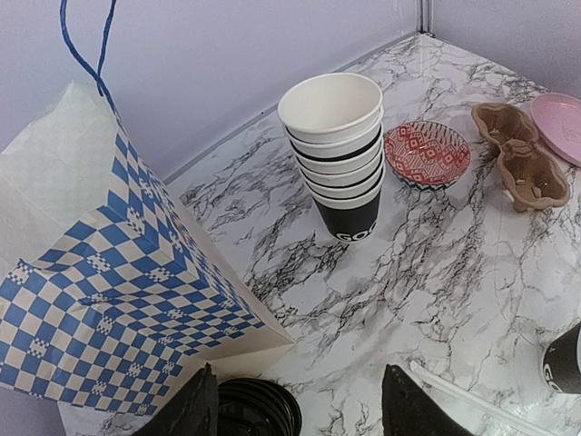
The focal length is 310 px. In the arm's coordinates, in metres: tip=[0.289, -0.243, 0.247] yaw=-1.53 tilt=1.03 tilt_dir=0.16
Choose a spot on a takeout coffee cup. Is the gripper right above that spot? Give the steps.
Takeout coffee cup: at (328, 109)
Where the gripper would land: (346, 397)
Offset right in the picture ≈ 0.018 m (measured parallel to the ground, though from here the point appears left of the landing spot)
Offset up in the picture ≈ 0.237 m
Picture right, in the arm's axes = (cos(yaw), sin(yaw)) = (cos(-1.53), sin(-1.53)) = (0.041, -0.999)
Picture up, in the arm's axes = (-sin(yaw), cos(yaw)) = (0.999, 0.041)
Move = offset right × picture right + offset up × picture up = 0.018 × (0.041, -0.999) + 0.237 × (0.999, 0.041) = (0.238, -0.008) m
Target = tip + move = (0.289, -0.243) + (0.238, -0.008) = (0.527, -0.251) m
Length of the move = √(0.238² + (-0.008)²) = 0.238 m
Lined up (within 0.02 m)? 0.238 ≥ 0.02, so no
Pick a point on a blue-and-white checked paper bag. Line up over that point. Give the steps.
Blue-and-white checked paper bag: at (120, 299)
Where the gripper would land: (346, 397)
Offset right in the picture ≈ -0.114 m
Offset up in the picture ≈ 0.045 m
Picture right, in the arm's axes = (cos(yaw), sin(yaw)) = (cos(-1.53), sin(-1.53)) = (0.041, -0.999)
Picture up, in the arm's axes = (-sin(yaw), cos(yaw)) = (0.999, 0.041)
Move = offset right × picture right + offset up × picture up = -0.114 × (0.041, -0.999) + 0.045 × (0.999, 0.041) = (0.040, 0.116) m
Target = tip + move = (0.289, -0.243) + (0.040, 0.116) = (0.329, -0.127) m
Length of the move = √(0.040² + 0.116²) = 0.123 m
Lined up to begin with (within 0.02 m)? 0.123 ≥ 0.02, so no
